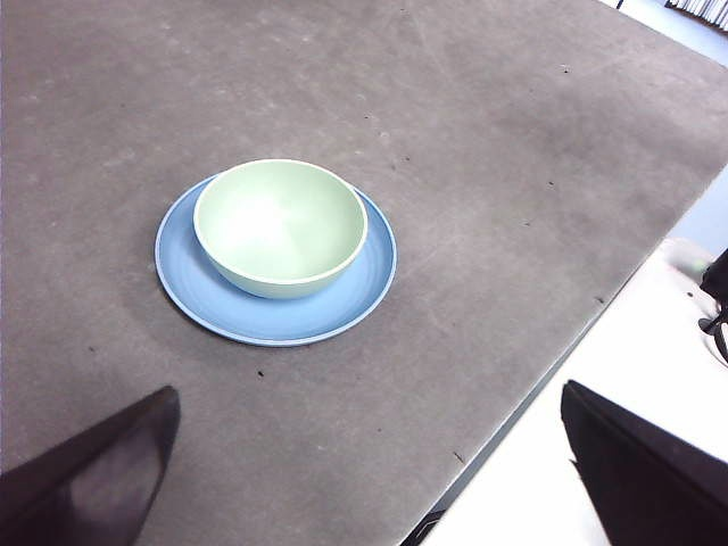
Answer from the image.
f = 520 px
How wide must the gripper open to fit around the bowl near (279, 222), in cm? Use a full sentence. The estimated width of the bowl near (279, 222) is 13.4 centimetres.
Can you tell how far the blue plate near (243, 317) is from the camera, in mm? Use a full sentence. Seen from the camera, the blue plate near (243, 317) lies at a depth of 412 millimetres.
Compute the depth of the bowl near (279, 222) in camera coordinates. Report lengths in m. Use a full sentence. Seen from the camera, the bowl near (279, 222) lies at a depth of 0.467 metres.
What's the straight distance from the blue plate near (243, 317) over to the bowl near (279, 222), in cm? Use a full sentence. Going straight from the blue plate near (243, 317) to the bowl near (279, 222) covers 10.0 centimetres.
